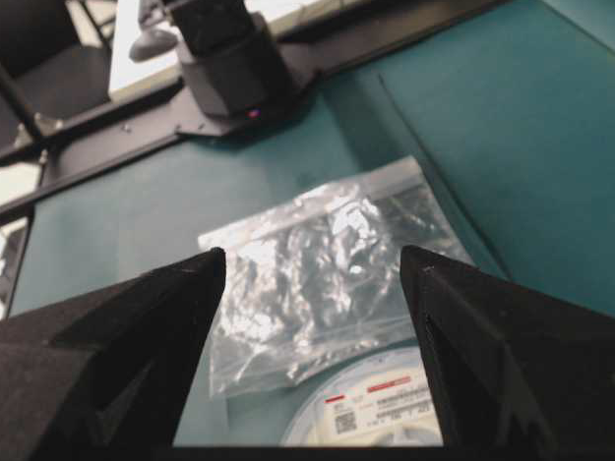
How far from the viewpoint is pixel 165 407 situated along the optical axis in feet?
0.40

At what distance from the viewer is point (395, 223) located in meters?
0.55

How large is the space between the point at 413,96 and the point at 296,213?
0.19 meters

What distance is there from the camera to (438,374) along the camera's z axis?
124mm

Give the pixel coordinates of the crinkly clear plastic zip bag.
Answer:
(317, 269)

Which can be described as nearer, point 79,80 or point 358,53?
point 358,53

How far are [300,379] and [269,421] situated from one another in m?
0.04

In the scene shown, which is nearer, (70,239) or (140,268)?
(140,268)

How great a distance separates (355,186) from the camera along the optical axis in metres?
0.60

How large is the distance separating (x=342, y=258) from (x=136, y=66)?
67.9 cm

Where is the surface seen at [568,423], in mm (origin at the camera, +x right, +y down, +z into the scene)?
(31, 23, 75)

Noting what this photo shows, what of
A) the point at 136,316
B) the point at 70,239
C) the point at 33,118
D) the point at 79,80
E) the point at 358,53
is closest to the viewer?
the point at 136,316

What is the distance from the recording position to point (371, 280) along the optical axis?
509 mm

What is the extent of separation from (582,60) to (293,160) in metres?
0.30

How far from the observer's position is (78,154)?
83.3 cm

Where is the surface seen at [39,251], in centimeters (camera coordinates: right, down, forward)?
(-29.4, 2.3, 70.2)

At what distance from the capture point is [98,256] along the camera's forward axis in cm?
65.8

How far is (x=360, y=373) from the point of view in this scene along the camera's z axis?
45.0 cm
